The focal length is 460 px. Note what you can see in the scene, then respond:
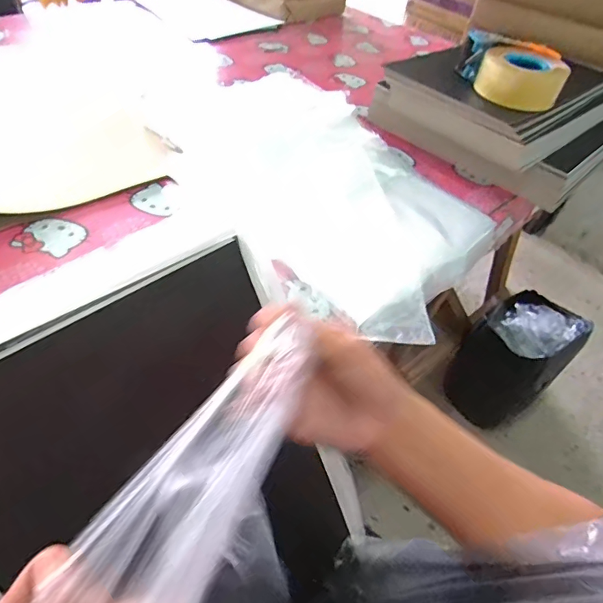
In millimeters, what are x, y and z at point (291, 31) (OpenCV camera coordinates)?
(-28, -710, 1181)

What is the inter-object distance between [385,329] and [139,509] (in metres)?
0.384

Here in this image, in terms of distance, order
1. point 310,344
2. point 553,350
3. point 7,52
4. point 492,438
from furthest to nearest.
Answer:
point 492,438
point 553,350
point 7,52
point 310,344

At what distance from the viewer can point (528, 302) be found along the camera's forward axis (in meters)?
1.313

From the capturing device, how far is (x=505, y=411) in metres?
1.383

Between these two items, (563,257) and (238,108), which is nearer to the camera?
(238,108)

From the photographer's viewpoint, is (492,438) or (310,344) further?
(492,438)

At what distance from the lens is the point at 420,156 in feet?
2.676

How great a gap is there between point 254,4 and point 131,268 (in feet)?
3.909

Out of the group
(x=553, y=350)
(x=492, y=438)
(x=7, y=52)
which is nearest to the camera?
(x=7, y=52)

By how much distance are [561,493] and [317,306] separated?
306 millimetres

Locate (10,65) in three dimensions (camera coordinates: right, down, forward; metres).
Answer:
(-0.565, -0.458, 0.855)

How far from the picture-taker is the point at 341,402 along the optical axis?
0.919 ft

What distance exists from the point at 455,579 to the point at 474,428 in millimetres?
1222

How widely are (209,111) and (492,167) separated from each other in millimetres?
503

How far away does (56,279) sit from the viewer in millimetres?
323

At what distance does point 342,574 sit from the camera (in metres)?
0.488

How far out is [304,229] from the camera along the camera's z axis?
636 millimetres

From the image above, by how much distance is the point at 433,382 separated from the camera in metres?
1.468

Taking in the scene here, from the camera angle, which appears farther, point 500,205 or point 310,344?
point 500,205

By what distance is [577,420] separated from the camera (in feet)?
4.847

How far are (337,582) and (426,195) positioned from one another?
1.793 feet

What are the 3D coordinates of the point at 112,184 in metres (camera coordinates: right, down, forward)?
(-0.276, -0.172, 0.654)
